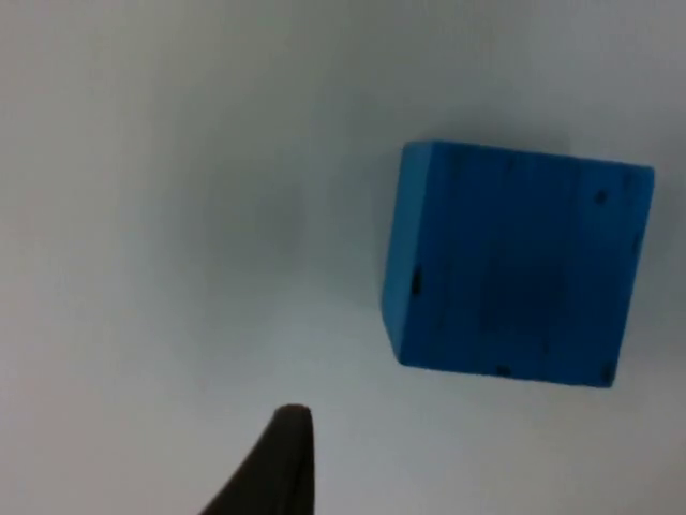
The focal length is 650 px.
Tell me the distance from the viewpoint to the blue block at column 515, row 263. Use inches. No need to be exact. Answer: 6in
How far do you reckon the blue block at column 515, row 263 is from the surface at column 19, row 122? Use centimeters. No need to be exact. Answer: 14cm
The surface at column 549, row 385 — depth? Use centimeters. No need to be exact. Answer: 20cm
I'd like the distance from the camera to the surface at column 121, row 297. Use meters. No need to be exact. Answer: 0.19m
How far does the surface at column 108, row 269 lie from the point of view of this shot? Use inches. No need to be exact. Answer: 8in
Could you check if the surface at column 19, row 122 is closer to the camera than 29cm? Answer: yep
